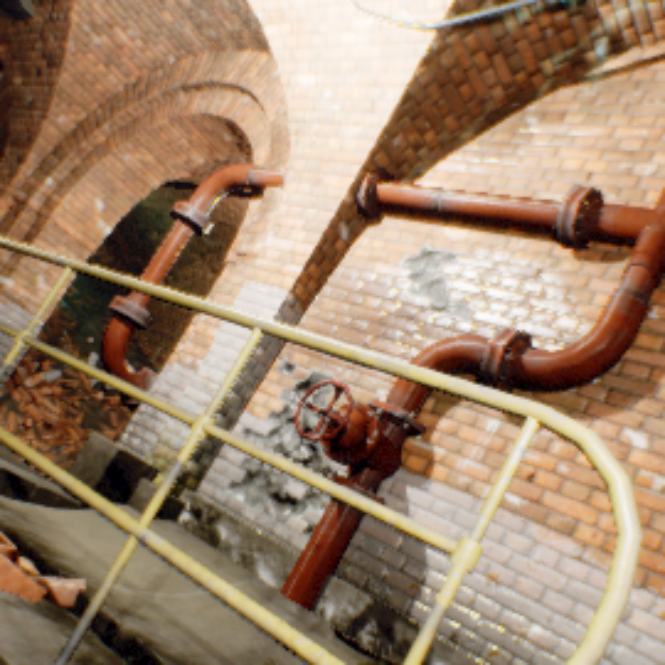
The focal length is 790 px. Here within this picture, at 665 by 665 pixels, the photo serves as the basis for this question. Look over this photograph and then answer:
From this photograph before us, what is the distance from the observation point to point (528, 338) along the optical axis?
457cm

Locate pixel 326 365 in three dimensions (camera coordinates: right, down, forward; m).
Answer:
(-0.05, 0.24, 5.40)

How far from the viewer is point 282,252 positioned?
5.89 m

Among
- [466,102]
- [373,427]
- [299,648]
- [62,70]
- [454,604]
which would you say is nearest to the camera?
[299,648]

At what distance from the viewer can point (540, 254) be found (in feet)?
16.2

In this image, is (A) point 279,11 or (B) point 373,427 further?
(A) point 279,11

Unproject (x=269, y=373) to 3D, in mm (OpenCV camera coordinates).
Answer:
(-463, 306, 5652)

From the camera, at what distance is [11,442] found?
9.56ft

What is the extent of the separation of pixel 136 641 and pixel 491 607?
1.81 m

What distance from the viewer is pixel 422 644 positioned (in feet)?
5.65

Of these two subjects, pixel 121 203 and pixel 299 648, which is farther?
pixel 121 203

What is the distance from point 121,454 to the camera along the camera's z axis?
519cm

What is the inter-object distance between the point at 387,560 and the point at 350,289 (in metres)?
2.03

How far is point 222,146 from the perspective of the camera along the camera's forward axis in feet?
28.2

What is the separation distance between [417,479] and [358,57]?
3088 mm

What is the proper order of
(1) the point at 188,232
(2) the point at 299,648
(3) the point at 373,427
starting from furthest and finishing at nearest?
(1) the point at 188,232 > (3) the point at 373,427 > (2) the point at 299,648

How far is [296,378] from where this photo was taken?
549cm

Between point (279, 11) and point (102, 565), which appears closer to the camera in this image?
point (102, 565)

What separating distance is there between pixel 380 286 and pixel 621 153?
174 cm

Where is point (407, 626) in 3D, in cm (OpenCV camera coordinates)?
(38, 153, 403)

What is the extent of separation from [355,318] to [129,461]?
183cm

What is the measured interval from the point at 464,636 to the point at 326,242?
2933 mm

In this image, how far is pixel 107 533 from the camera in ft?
15.6
